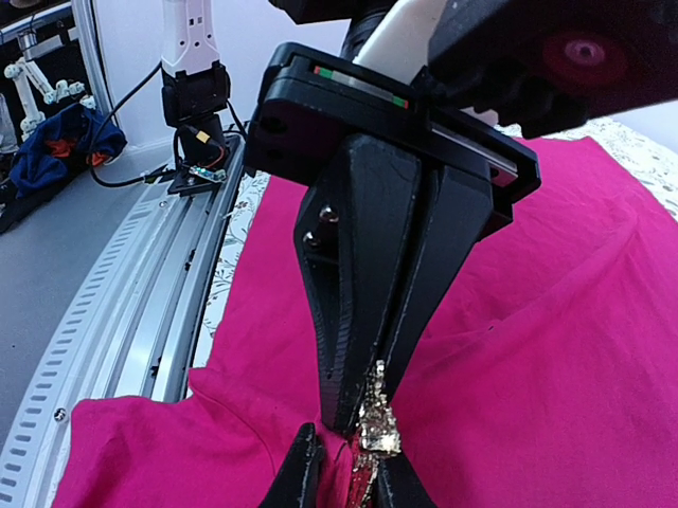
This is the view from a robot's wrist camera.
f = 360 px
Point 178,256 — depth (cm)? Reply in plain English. The camera is separated from point 178,256 by 30.2 cm.
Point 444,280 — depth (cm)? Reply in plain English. The camera is separated from point 444,280 by 9.4 cm.
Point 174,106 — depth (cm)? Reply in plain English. The camera is separated from point 174,106 by 38.8 cm.
